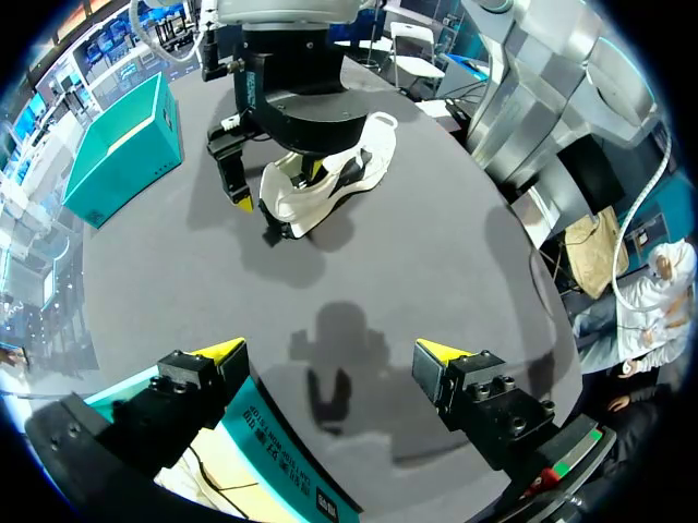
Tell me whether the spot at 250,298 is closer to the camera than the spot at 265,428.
No.
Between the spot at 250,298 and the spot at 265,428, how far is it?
It's about 18.6 cm.
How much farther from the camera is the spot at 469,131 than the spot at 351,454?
by 46.2 cm
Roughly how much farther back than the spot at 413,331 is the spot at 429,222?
Roughly 6.0 cm.
